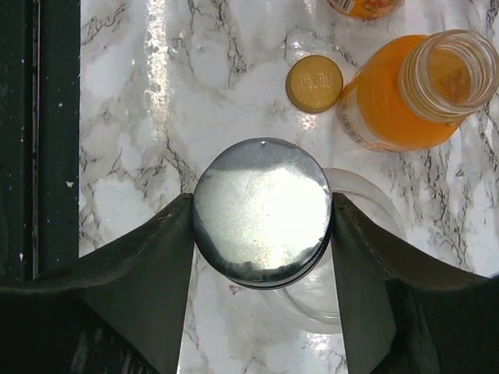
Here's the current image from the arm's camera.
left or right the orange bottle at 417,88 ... Right.
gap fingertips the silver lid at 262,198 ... 17 millimeters.
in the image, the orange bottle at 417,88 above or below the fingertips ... Above.
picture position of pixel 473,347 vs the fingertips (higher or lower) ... Lower.
